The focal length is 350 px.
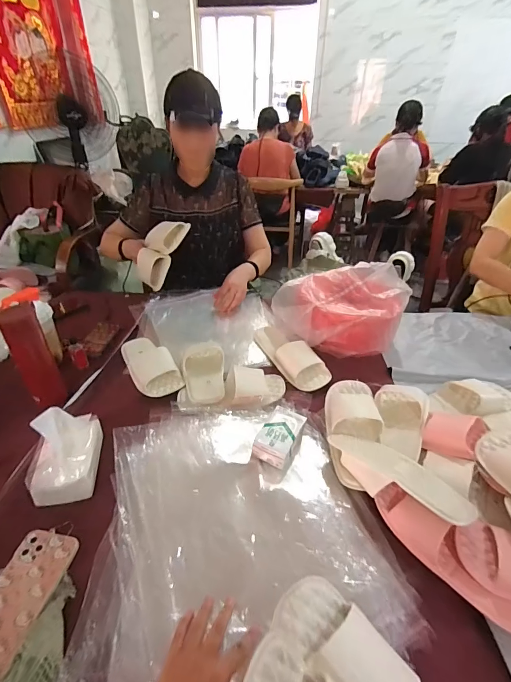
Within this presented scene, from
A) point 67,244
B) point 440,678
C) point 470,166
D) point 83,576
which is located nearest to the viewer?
point 440,678

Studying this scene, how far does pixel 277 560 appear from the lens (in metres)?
0.49

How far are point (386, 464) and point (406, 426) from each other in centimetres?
12.7

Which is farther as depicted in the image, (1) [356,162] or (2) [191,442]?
(1) [356,162]

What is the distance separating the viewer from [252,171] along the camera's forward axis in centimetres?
224.2

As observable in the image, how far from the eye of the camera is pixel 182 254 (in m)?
1.16

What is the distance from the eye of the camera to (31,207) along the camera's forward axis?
1.59 meters

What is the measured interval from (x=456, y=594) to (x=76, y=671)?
0.47 m

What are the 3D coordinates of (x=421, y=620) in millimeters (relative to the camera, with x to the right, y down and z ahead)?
(206, 349, 434)

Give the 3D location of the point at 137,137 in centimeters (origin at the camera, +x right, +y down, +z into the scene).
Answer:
(-78.0, -134.1, 231.2)

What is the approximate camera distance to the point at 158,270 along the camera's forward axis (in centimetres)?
99.5

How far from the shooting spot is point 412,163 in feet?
6.74

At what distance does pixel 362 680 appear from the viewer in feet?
1.03

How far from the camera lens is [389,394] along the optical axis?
30.26 inches

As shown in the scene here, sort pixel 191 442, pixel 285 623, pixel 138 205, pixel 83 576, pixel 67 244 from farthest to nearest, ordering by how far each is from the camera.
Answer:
pixel 67 244, pixel 138 205, pixel 191 442, pixel 83 576, pixel 285 623

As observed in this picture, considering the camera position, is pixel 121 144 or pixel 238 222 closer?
pixel 238 222

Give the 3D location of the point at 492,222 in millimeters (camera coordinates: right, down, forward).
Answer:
(717, -358, 1061)

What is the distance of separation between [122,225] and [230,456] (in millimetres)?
831

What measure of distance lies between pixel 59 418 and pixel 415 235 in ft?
7.78

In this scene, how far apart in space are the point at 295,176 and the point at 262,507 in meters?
2.22

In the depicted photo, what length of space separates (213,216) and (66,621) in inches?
40.97

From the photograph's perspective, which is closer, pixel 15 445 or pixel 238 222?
pixel 15 445

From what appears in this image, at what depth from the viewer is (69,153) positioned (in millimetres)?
1972
